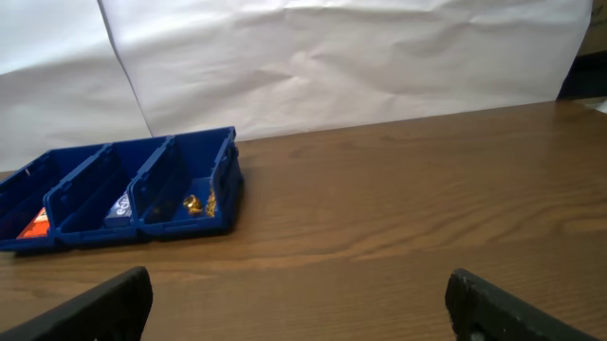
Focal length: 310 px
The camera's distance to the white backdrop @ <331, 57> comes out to five hundred thirty-four millimetres.
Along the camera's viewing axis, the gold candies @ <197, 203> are four hundred twenty-nine millimetres out.
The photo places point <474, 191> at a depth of three hundred ninety-five millimetres.
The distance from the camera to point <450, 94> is five hundred seventy-six millimetres.
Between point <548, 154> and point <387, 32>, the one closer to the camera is point <548, 154>.
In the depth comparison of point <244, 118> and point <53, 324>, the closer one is point <53, 324>.
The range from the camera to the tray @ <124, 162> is four hundred eighty-four millimetres.
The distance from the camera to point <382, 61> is five hundred forty millimetres.
